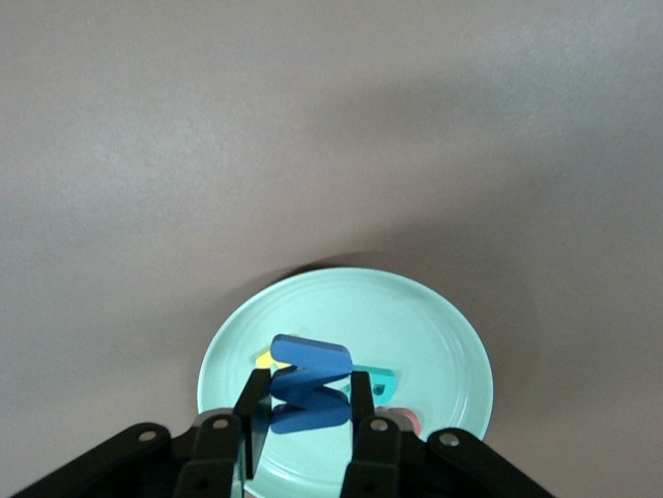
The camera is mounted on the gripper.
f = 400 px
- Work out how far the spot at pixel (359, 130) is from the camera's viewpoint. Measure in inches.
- 9.8 inches.
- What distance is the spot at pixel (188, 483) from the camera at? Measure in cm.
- 8.5 centimeters.
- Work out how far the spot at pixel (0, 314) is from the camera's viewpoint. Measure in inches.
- 10.9 inches.
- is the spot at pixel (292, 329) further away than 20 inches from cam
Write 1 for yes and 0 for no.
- 0
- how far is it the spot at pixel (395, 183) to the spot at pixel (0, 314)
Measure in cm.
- 28.5 centimeters.
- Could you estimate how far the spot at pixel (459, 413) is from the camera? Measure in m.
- 0.289 meters.
